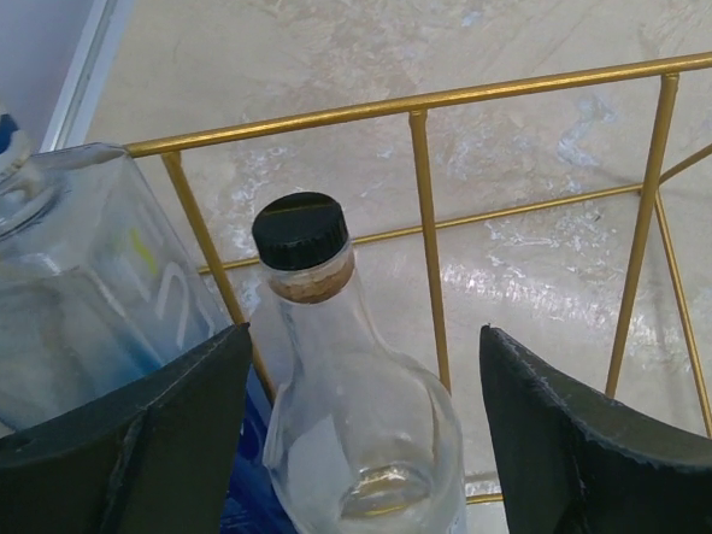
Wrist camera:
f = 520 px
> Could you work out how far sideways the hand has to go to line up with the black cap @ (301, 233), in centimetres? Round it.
Seen from the wrist camera, the black cap @ (301, 233) is offset from the fingertips by 2 centimeters left.
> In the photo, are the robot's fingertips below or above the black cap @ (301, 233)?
The robot's fingertips appear below the black cap @ (301, 233) in the photo.
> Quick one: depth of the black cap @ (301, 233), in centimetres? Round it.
The scene depth at the black cap @ (301, 233) is 15 centimeters.
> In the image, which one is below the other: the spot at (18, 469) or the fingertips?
The spot at (18, 469) appears below the fingertips in the image.
